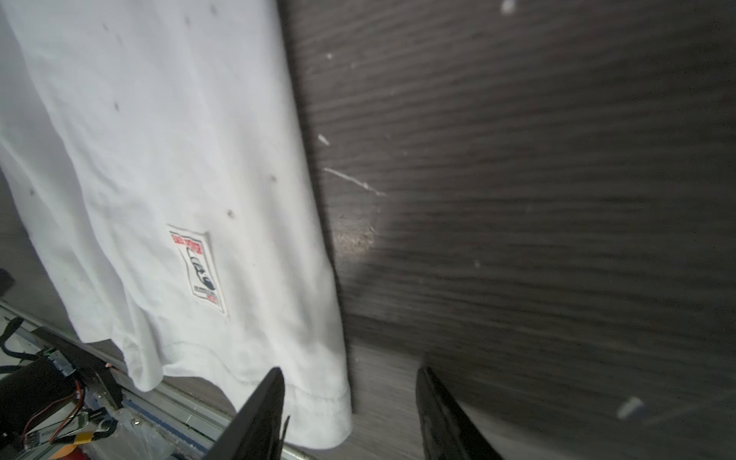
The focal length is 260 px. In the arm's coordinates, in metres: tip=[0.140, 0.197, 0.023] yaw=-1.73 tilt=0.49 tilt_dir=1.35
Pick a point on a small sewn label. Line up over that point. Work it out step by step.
Small sewn label: pixel (190, 242)
Where the gripper would land: (365, 354)
Error right in the image ≈ -0.077 m
Error up in the image ≈ 0.034 m
Image right, in the arm's axes = (cos(yaw), sin(yaw)) = (cos(-1.73), sin(-1.73)) = (-0.159, -0.987)
Image up, in the arm's axes = (-sin(yaw), cos(yaw)) = (0.987, -0.159)
Move = error right * image right + error up * image up = -0.077 * (-0.159, -0.987) + 0.034 * (0.987, -0.159) = (0.046, 0.071) m
New position = tip + move = (0.140, 0.197) + (0.046, 0.071) = (0.186, 0.268) m
Distance to move = sqrt(0.046^2 + 0.071^2) = 0.085 m
Lined up before the move (within 0.02 m)? 0.085 >= 0.02, so no
